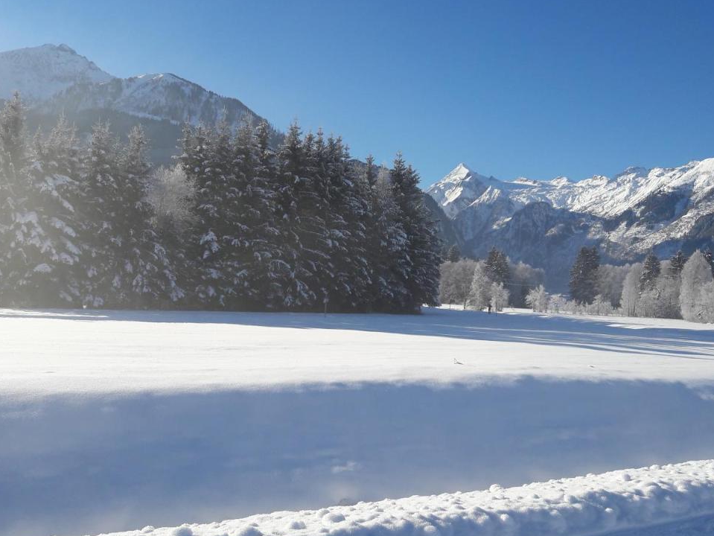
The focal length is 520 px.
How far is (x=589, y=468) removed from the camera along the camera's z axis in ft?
21.0

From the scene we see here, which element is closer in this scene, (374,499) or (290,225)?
(374,499)

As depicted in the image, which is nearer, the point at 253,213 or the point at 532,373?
the point at 532,373

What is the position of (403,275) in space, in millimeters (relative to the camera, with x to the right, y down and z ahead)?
(3385, 539, 37210)

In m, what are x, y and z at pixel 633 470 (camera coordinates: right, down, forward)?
(3.07, 2.25, 5.72)

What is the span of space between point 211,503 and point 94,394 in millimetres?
1841

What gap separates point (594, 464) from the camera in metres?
6.50

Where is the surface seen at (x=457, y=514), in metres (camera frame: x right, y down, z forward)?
(0.81, 1.98, 4.23)

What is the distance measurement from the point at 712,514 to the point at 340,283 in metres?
28.6

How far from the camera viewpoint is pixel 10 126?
86.3ft

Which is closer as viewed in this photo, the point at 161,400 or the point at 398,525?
the point at 398,525

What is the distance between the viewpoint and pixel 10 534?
4513mm

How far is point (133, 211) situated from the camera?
28.4 meters

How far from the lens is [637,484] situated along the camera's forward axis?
5.11 m

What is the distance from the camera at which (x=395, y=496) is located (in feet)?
18.1

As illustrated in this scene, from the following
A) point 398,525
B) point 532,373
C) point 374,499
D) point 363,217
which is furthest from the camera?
point 363,217

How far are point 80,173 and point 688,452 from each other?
1139 inches

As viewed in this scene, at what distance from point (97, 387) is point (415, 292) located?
3262cm

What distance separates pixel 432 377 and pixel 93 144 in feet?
86.7

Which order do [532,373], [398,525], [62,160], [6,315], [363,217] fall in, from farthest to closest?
[363,217], [62,160], [6,315], [532,373], [398,525]

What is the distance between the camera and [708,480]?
206 inches

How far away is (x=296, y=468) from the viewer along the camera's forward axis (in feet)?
18.3

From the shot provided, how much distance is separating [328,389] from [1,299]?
24.1 m
